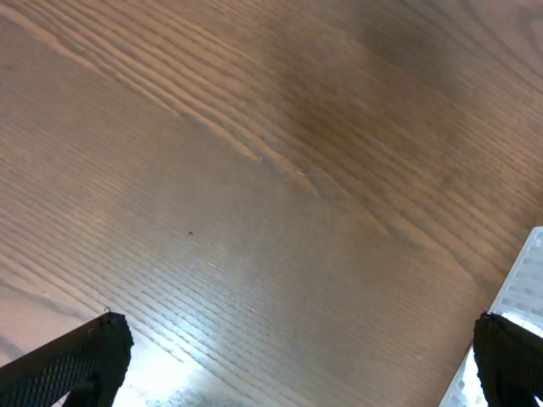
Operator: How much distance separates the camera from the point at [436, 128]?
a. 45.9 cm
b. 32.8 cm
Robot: b.
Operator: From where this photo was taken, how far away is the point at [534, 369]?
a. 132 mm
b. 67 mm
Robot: b.
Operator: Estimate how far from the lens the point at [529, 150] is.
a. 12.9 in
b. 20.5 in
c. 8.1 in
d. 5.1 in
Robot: a.
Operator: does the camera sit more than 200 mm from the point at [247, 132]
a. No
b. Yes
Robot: b.
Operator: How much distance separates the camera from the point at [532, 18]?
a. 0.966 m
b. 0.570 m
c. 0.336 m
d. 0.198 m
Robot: c.
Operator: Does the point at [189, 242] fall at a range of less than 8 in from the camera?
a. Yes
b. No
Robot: b.
